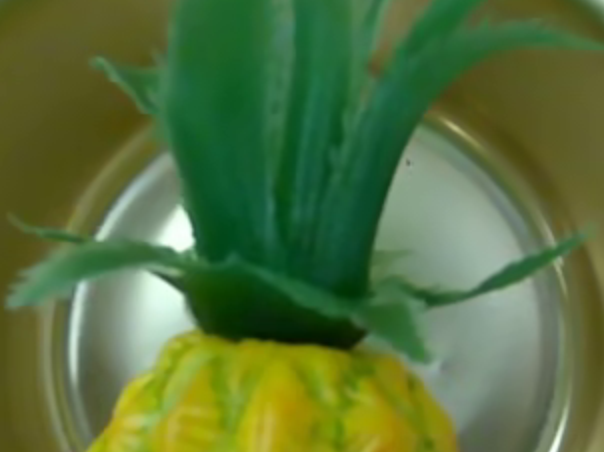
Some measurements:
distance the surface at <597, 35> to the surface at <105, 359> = 129 mm
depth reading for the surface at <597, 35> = 120 mm
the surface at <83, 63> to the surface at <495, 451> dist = 120 mm
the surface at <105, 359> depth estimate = 186 mm
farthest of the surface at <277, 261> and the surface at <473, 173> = the surface at <473, 173>
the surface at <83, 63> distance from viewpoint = 144 mm
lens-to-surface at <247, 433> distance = 84 mm
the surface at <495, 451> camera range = 174 mm
